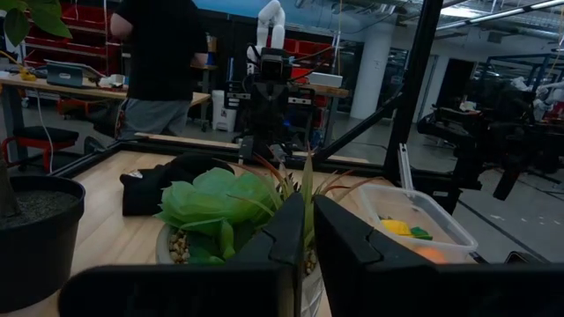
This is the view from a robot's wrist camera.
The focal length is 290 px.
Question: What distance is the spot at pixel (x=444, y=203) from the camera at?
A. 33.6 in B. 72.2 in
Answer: A

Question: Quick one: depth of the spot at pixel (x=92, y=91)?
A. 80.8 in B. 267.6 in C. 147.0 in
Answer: A

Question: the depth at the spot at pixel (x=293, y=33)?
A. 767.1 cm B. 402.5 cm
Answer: B

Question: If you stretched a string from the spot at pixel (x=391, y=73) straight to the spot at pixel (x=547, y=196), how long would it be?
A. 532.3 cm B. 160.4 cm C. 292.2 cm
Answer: C

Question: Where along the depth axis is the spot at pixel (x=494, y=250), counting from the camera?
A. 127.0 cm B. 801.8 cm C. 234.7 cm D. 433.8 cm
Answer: C

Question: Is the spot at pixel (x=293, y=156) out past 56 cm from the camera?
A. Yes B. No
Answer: A

